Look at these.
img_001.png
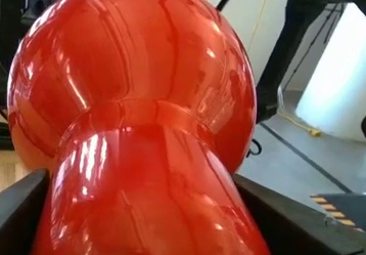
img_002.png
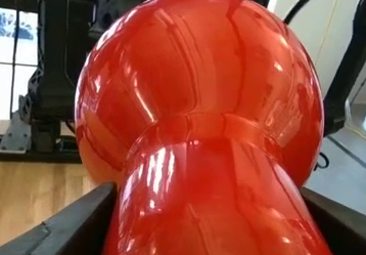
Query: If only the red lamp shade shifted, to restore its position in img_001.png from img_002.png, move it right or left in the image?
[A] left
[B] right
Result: A
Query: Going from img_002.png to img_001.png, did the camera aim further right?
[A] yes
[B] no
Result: A
